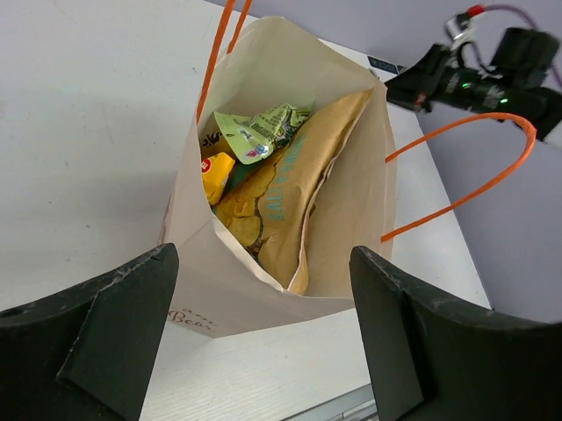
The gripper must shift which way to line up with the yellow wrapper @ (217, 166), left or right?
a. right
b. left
b.
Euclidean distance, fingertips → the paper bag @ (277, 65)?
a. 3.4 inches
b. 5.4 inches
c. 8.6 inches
c.
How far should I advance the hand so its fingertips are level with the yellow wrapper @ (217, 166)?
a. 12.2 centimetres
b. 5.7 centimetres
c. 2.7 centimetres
a.
